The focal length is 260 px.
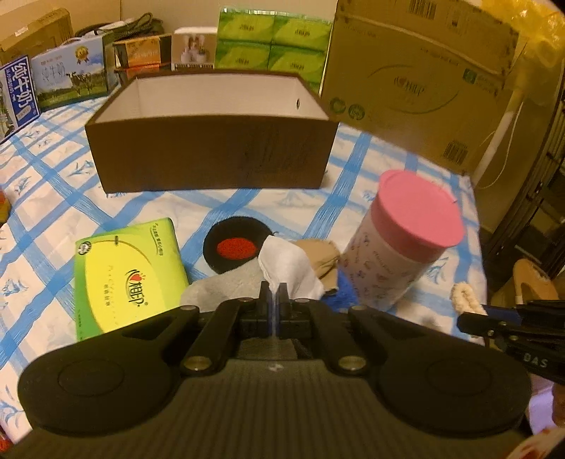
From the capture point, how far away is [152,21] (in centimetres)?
102.4

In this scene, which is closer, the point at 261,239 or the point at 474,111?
the point at 261,239

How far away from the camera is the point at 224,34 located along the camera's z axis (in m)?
0.496

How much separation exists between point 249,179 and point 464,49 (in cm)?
50.9

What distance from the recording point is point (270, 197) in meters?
0.380

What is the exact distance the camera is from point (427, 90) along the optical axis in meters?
0.444

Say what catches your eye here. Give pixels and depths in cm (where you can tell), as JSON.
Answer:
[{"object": "open brown box", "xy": [212, 155], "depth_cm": 33.2}, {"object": "green tissue pack", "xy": [127, 275], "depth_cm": 17.4}, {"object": "large cardboard box", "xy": [417, 81], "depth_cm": 44.3}, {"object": "white cloth", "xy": [288, 263]}, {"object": "grey cloth", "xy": [219, 286]}, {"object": "tan sock", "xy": [321, 254], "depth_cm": 24.2}]

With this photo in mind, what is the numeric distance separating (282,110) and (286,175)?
0.240 meters

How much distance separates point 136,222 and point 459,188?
62.3 centimetres

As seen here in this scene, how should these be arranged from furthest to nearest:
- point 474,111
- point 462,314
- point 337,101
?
1. point 337,101
2. point 474,111
3. point 462,314

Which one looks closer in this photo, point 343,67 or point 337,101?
point 343,67

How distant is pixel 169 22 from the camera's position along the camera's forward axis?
1082 mm

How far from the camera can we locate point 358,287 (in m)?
0.251

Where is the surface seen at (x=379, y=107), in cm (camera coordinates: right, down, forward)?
(23.7, -26.5, 52.9)

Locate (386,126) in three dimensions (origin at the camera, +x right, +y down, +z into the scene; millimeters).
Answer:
(259, -228, 548)

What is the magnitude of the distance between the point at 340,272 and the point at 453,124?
1.535ft

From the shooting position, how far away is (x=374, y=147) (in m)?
0.531

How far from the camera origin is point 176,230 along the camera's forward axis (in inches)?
12.43
